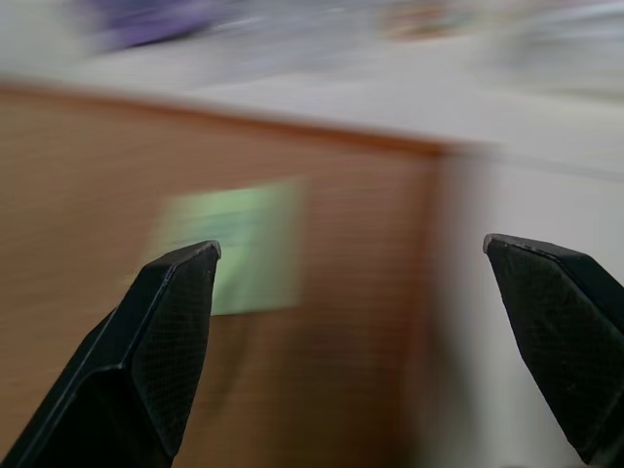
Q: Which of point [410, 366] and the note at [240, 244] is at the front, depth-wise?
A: Point [410, 366].
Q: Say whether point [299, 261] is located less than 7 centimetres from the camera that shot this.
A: No.
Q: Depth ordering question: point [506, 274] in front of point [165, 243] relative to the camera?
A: Yes.
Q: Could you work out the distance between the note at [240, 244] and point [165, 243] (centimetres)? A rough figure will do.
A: ~4 centimetres.
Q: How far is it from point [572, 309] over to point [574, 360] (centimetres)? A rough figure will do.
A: ~1 centimetre.
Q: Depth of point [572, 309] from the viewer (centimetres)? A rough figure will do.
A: ~7 centimetres.
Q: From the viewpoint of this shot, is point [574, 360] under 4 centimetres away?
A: No.
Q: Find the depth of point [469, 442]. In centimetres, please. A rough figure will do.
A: ~11 centimetres.
